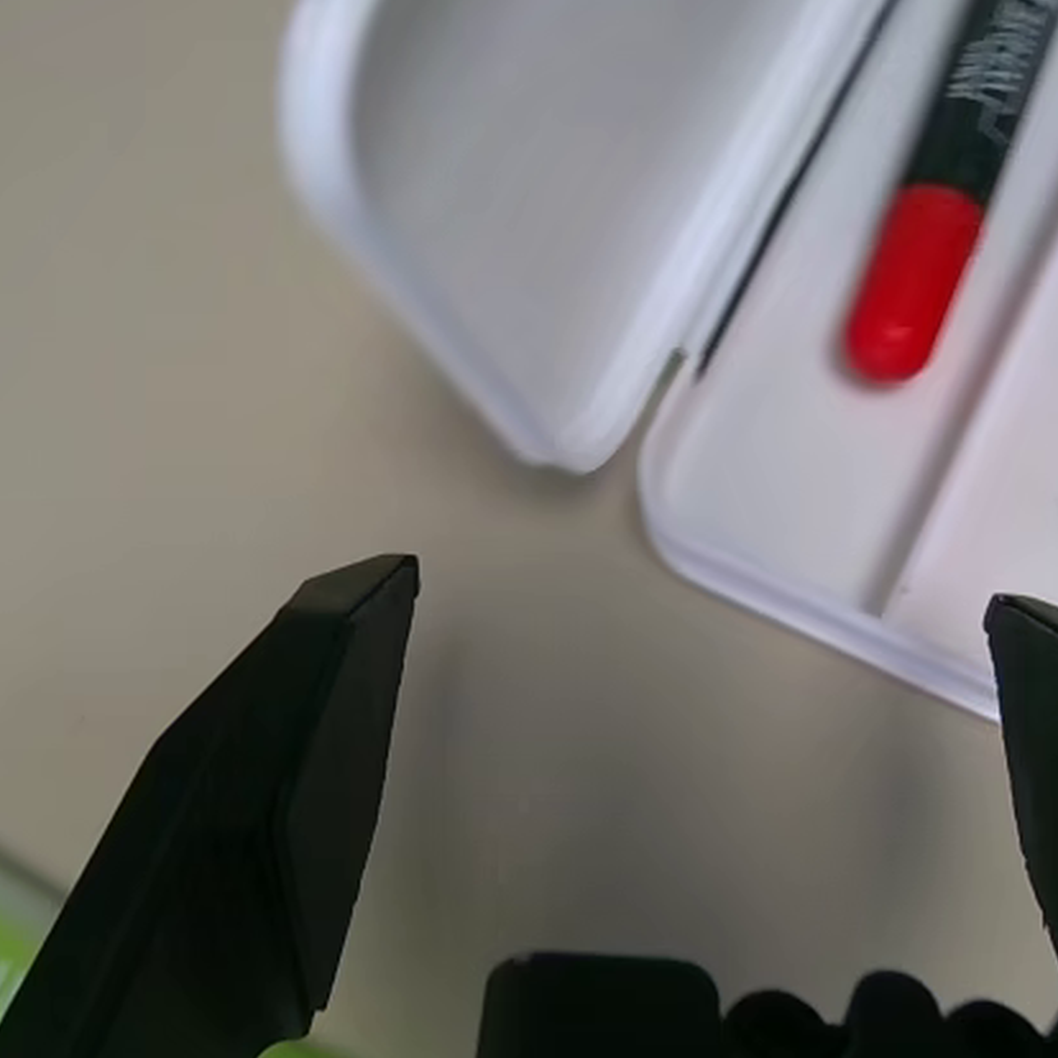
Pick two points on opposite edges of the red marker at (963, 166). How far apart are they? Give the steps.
Physical size ≈ 1.5 cm
Endpoints: (918, 150), (997, 179)
Apparent size = √((997 - 918)² + (179 - 150)²) = 84 px
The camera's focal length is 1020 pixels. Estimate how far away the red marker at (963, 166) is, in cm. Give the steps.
Distance = focal length · physical size / apparent size = 1020 · 1.5 / 84 = 18.2 cm
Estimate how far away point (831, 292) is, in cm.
18.2
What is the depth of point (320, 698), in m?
0.09
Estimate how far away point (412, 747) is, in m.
0.17
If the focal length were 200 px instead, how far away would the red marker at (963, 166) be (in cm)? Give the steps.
Distance = focal length · physical size / apparent size = 200 · 1.5 / 84 = 3.6 cm
